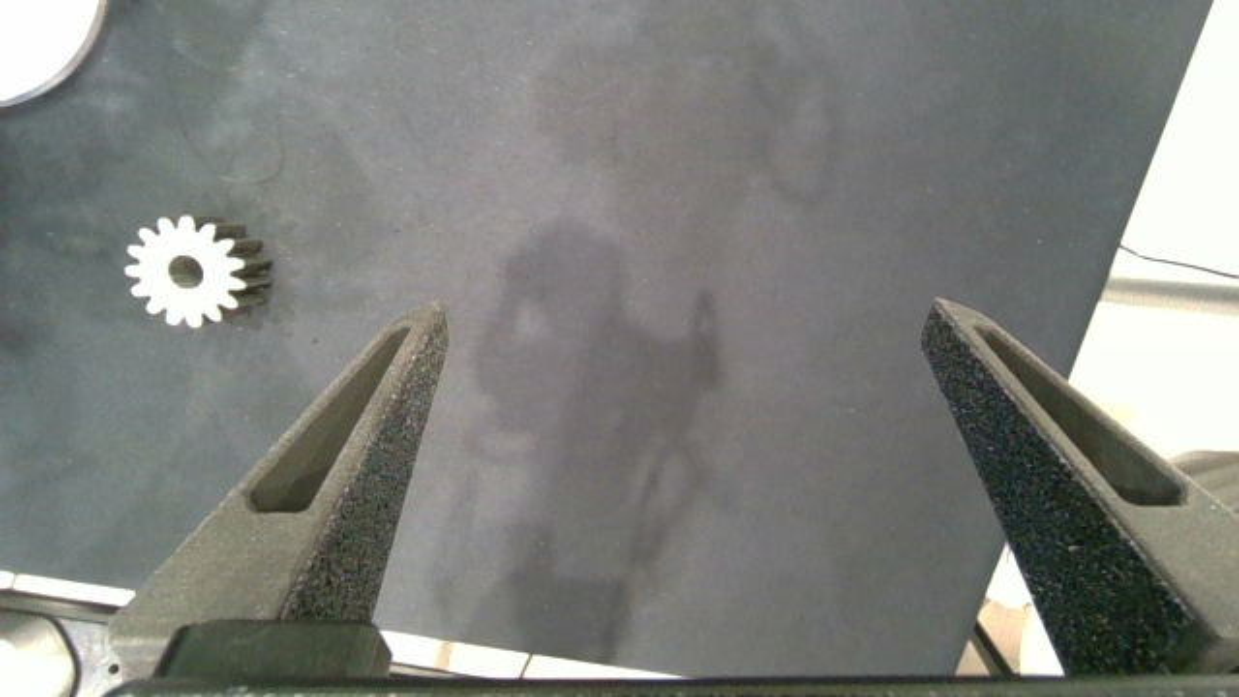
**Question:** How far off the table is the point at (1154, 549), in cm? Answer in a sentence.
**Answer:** It's 28 cm up.

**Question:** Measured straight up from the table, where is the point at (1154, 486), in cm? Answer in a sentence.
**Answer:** It's 27 cm up.

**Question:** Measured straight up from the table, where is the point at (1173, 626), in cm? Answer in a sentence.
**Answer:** Its height is 28 cm.

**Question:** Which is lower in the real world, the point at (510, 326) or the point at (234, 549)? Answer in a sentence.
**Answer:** The point at (510, 326) is lower.

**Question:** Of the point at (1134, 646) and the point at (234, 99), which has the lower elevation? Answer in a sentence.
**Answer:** It's the point at (234, 99).

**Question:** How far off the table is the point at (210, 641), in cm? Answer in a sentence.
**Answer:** Its height is 28 cm.

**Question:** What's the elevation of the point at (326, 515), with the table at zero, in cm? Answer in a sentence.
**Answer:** Its height is 26 cm.

